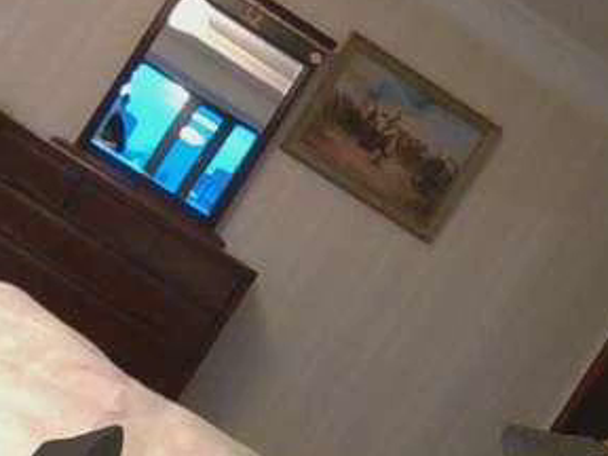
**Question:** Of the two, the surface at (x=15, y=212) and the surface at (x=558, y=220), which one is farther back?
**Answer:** The surface at (x=558, y=220).

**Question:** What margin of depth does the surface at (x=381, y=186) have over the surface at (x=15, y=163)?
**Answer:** ~0.67 meters.

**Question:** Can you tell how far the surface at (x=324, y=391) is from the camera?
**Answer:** ~3.74 meters.

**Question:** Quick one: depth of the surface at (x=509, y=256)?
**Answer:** ~3.82 meters.

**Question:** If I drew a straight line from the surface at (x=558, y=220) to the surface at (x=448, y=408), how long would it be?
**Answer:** ~0.99 meters.

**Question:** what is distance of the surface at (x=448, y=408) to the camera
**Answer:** ~3.80 meters.

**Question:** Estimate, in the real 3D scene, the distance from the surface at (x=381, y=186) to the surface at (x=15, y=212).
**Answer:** ~1.57 meters.

